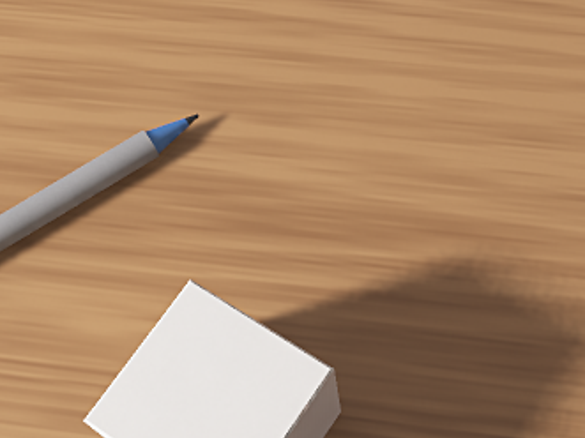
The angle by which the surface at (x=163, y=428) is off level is 0 degrees.
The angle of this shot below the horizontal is 64 degrees.
